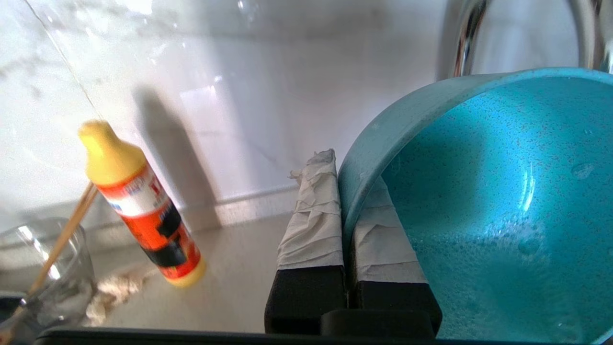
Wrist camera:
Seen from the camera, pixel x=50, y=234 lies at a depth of 45.1 cm.
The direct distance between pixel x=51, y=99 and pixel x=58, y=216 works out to 19.1 cm.
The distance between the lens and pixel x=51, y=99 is 34.4 cm.
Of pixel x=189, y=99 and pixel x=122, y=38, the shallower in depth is pixel x=122, y=38.
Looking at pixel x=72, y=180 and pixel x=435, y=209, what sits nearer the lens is pixel x=435, y=209.
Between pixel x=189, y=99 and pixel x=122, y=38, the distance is 8.9 cm.
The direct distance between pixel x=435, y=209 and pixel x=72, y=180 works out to 46.2 cm.
